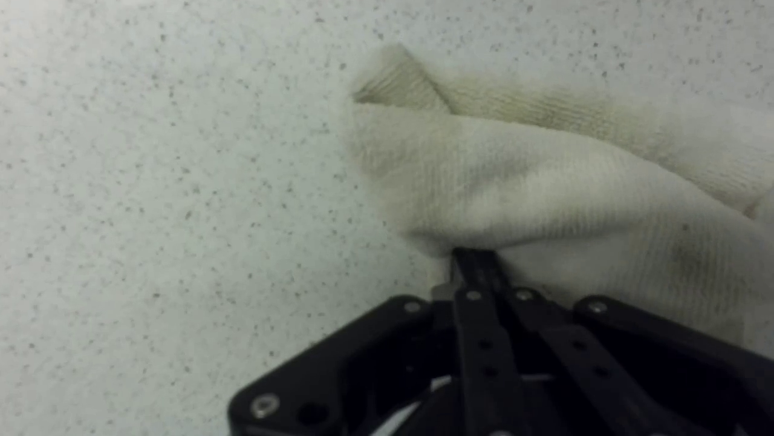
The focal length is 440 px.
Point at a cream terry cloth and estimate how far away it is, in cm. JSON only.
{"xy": [606, 183], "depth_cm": 14.4}
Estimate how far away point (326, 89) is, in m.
0.165
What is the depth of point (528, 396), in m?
0.089
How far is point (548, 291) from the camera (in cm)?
15.7
